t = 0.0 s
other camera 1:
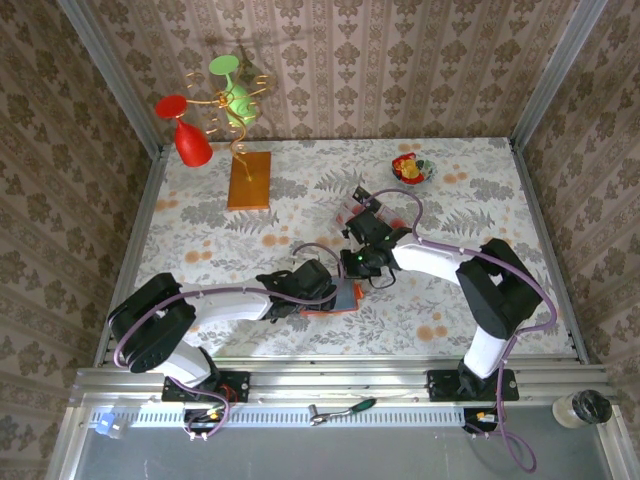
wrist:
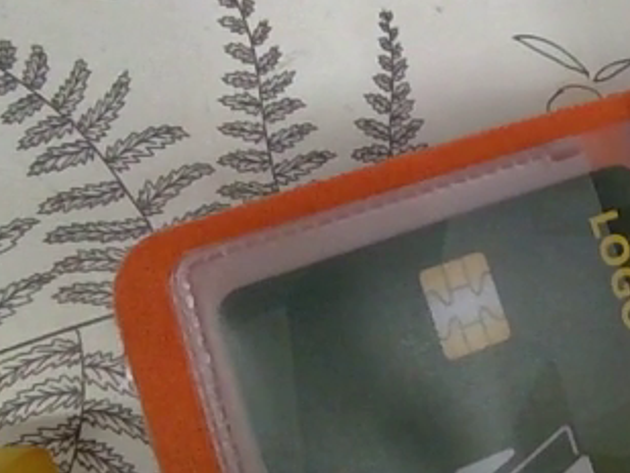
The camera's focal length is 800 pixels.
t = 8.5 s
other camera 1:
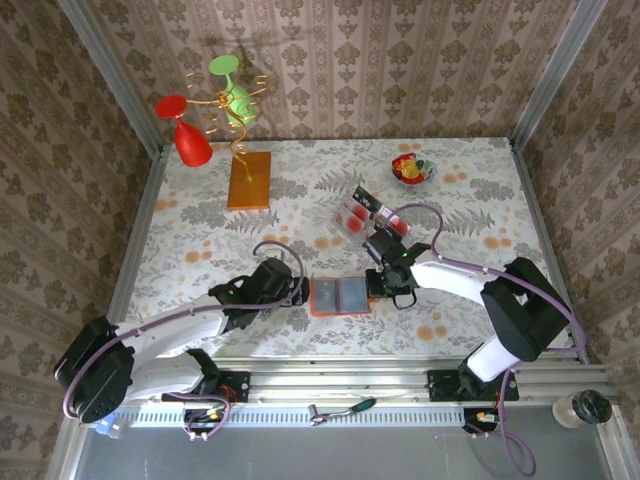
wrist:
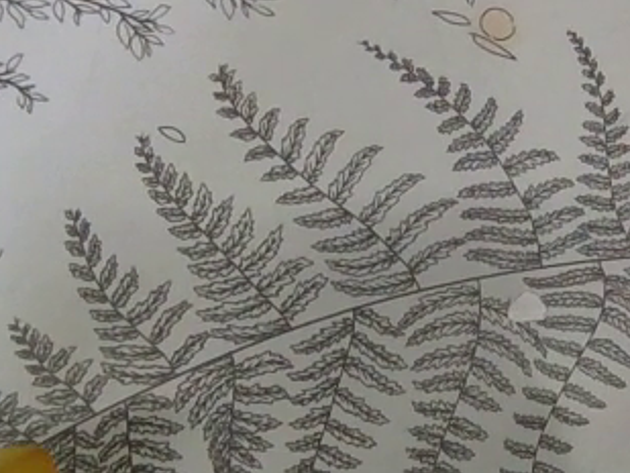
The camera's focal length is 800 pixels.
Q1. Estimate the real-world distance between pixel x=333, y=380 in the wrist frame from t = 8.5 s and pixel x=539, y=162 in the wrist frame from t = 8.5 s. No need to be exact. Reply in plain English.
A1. Straight-line distance, pixel x=333, y=380 in the wrist frame from t = 8.5 s to pixel x=539, y=162 in the wrist frame from t = 8.5 s: 6 centimeters.

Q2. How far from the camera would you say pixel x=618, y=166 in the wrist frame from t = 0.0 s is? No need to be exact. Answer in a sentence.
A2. In camera coordinates, pixel x=618, y=166 in the wrist frame from t = 0.0 s has a depth of 10 centimeters.

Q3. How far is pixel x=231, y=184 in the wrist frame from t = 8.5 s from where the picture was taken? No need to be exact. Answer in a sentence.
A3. Pixel x=231, y=184 in the wrist frame from t = 8.5 s lies at roughly 15 centimeters from the camera.

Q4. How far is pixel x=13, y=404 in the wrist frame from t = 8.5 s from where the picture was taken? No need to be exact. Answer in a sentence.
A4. Pixel x=13, y=404 in the wrist frame from t = 8.5 s has a depth from the camera of 15 centimeters.

